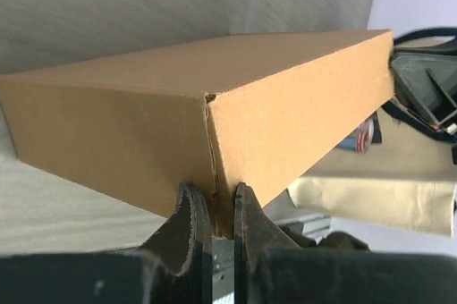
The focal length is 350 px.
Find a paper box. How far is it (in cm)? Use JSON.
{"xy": [212, 114], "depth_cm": 12.3}
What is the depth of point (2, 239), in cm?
25.0
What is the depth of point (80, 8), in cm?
26.1
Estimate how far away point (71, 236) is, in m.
0.296
